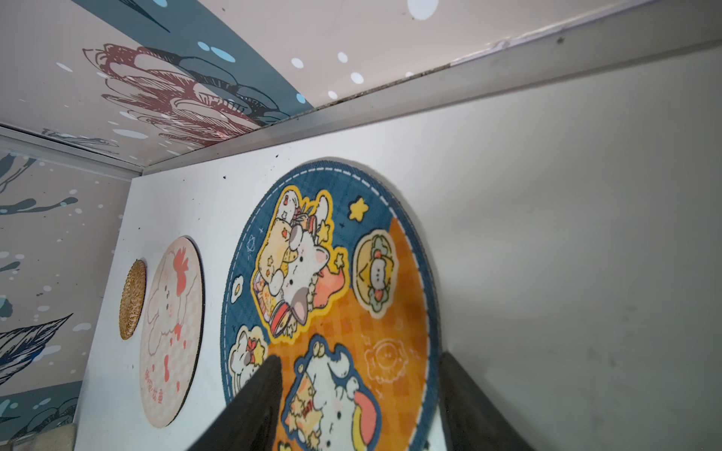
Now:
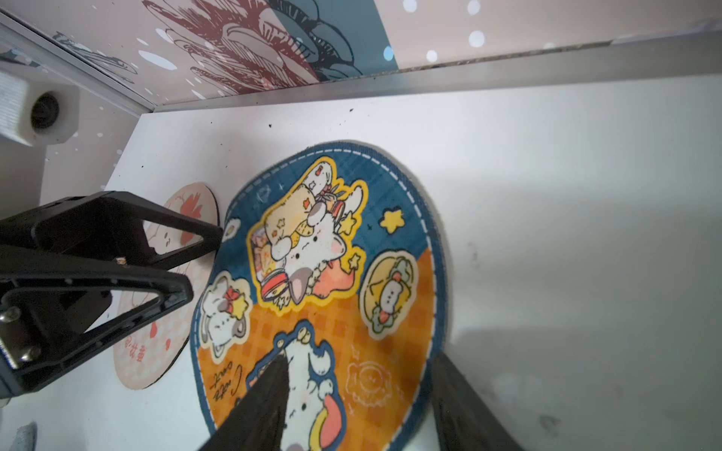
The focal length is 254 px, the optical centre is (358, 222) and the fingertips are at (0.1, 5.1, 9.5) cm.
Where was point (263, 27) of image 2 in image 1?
[200, 96]
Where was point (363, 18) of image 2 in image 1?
[269, 77]
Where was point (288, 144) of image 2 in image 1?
[256, 191]
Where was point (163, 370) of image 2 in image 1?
[177, 407]
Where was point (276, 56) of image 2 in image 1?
[220, 114]
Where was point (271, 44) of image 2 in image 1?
[211, 107]
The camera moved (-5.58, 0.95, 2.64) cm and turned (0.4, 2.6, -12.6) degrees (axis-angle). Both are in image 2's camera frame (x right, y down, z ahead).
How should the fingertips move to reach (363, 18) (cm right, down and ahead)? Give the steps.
Same point in image 1: (269, 77)
Lens distortion: small
Corrected for the turn = (269, 77) rotated by (-0.4, -2.6, 12.6) degrees = (291, 60)
Shift in x = 291 - 363 = -72 px
Pixels from centre = 291 - 358 = -67 px
Depth = (focal length * move right - pixels from centre * move ahead) / shift = (254 * (-5.58) - (-67) * 2.64) / (-72) = (-1417.32 - (-176.88)) / (-72) = -1240.44 / (-72) = 17.2 cm
Right of the camera ≈ 0.3 cm
Down from the camera ≈ -13.0 cm
Offset = (right, down, depth) - fingertips = (0.3, -13.0, 17.2) - (0.1, 5.1, 9.5) = (0.2, -18.1, 7.7) cm
Would closing now pinch that exact spot? no
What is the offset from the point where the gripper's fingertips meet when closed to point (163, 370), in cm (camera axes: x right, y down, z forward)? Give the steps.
Same point in image 1: (177, 407)
Lens distortion: small, but non-square pixels can throw off triangulation
Depth ≈ 19.7 cm
Right of the camera ≈ -15.3 cm
Down from the camera ≈ 10.7 cm
Offset = (right, down, depth) - fingertips = (-15.3, 10.7, 19.7) - (0.1, 5.1, 9.5) = (-15.4, 5.6, 10.2) cm
Would closing now pinch that exact spot? no
